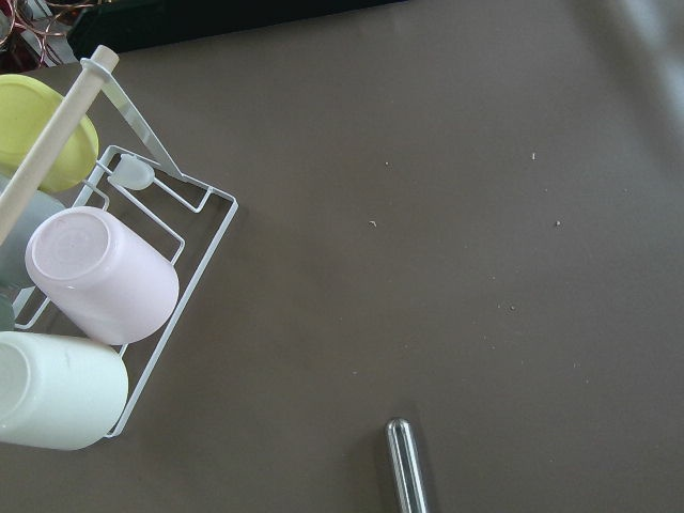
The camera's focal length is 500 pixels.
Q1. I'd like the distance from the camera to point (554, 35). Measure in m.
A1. 0.532m.

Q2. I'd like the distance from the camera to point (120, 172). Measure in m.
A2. 0.307m.

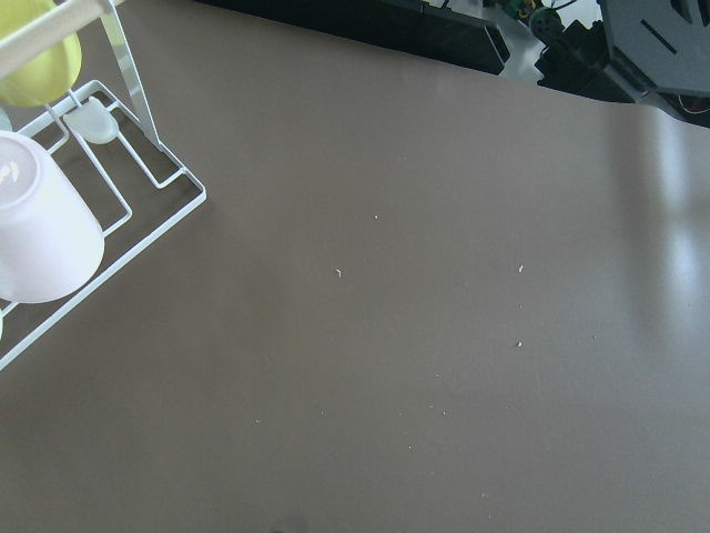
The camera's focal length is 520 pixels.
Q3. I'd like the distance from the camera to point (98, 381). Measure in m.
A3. 0.389m.

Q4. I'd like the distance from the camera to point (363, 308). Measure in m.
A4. 0.448m.

